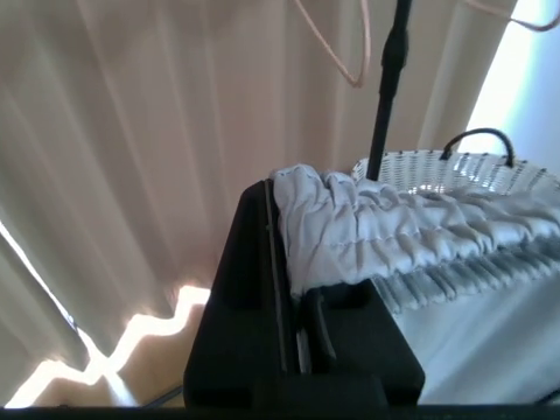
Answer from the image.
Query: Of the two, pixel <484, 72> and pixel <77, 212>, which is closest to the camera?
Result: pixel <77, 212>
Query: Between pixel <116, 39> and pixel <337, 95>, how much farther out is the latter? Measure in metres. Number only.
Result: 0.276
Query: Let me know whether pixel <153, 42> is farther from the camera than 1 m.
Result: No.
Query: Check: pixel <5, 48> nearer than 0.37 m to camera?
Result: No.
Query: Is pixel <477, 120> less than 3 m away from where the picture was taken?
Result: Yes.
